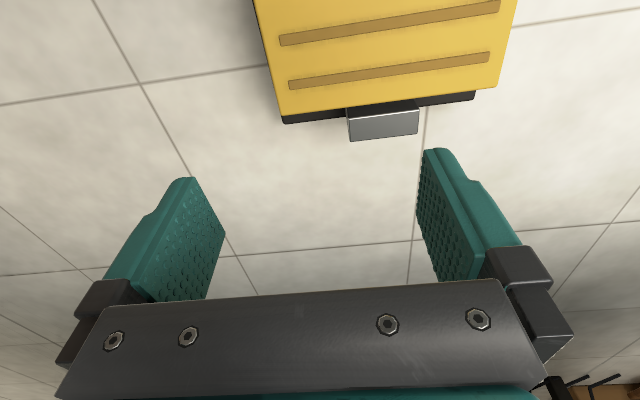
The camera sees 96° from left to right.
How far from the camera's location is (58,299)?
3.300ft

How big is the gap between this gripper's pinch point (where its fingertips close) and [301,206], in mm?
569

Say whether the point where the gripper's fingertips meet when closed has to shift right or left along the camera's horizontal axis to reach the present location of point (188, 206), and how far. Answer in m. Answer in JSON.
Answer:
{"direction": "left", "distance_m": 0.049}

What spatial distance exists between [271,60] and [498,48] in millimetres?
265

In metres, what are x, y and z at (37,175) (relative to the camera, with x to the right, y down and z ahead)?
(-0.624, -0.054, 0.636)

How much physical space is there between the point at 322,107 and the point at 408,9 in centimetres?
14.2

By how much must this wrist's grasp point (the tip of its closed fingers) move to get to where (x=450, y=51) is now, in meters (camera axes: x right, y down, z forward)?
(0.156, -0.172, 0.205)

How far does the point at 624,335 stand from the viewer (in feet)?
3.93

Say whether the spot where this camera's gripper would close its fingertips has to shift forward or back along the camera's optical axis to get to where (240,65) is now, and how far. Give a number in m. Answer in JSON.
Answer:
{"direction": "forward", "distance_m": 0.348}

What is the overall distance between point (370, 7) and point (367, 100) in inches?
3.97

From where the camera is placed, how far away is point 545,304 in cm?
6.5

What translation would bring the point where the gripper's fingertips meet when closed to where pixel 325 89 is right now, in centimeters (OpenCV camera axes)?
(1.1, -13.8, 23.4)

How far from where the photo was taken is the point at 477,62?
339mm

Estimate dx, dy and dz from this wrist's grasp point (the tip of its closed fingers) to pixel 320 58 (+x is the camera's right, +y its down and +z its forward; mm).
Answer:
(4, -166, 211)

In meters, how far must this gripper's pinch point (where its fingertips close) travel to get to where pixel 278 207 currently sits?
0.58

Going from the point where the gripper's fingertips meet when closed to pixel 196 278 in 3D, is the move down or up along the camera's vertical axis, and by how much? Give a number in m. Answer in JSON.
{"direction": "down", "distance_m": 0.033}

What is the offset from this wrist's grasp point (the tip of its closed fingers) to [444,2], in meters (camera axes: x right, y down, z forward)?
(0.136, -0.208, 0.175)

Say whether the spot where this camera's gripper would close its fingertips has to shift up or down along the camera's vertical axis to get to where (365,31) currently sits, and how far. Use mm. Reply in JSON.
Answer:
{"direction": "up", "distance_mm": 186}

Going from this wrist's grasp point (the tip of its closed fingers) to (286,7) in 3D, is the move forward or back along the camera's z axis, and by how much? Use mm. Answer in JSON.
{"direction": "forward", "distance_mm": 179}

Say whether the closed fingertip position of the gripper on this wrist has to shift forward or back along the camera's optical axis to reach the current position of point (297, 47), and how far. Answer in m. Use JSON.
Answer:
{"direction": "forward", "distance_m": 0.204}
